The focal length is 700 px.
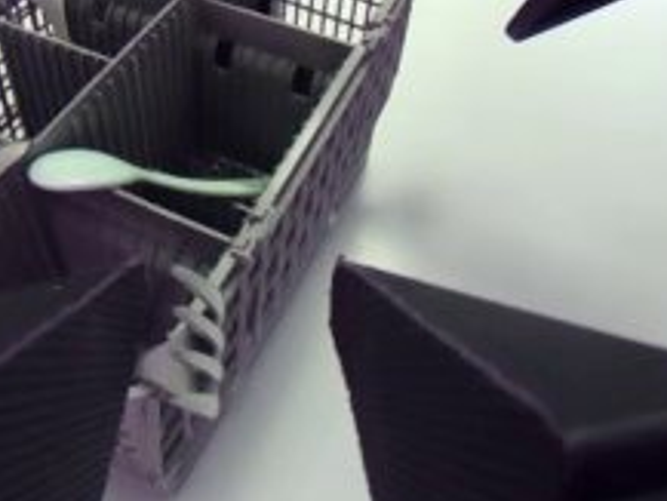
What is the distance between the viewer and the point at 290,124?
1.024ft

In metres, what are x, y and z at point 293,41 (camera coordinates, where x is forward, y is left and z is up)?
(0.280, 0.016, 0.087)

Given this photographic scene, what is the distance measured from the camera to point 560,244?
35.1 cm

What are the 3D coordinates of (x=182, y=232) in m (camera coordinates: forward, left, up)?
(0.208, 0.045, 0.005)

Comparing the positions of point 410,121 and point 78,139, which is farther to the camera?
point 410,121

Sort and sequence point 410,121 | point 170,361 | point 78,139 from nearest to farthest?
point 170,361 → point 78,139 → point 410,121

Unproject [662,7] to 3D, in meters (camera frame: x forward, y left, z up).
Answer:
(0.496, -0.273, 0.180)

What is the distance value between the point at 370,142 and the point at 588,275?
13.2 centimetres

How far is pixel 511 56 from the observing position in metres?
0.435

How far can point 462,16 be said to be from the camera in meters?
0.453

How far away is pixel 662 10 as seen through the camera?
492 millimetres

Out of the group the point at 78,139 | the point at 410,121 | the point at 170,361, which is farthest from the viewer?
the point at 410,121

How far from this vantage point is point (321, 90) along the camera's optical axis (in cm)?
29.4

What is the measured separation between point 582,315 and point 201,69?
216 mm

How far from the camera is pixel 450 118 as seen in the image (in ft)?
1.298

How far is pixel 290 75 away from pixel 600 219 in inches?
7.46

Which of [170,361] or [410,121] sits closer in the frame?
[170,361]

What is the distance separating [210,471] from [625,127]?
1.029 feet

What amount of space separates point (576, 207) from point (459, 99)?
0.317ft

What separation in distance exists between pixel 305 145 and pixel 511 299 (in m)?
0.154

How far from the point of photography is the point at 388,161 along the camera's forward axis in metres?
0.371

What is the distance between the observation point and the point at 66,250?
23.7 centimetres

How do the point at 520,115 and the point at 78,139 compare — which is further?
the point at 520,115
